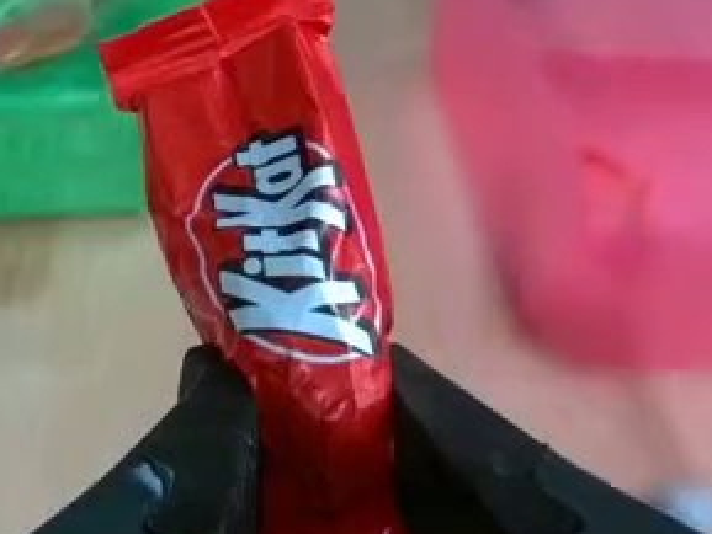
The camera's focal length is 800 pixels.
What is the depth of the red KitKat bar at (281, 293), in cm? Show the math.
Real size: about 2.4 cm
Endpoints: (190, 318), (386, 266)
Size in pixels = sqrt((386 - 190)^2 + (318 - 266)^2) = 203 px
Distance from the camera = focal length * real size / size in pixels = 800 * 2.4 / 203 = 9.5 cm
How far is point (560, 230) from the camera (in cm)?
20.9
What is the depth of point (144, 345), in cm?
22.9
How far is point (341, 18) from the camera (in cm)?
35.7
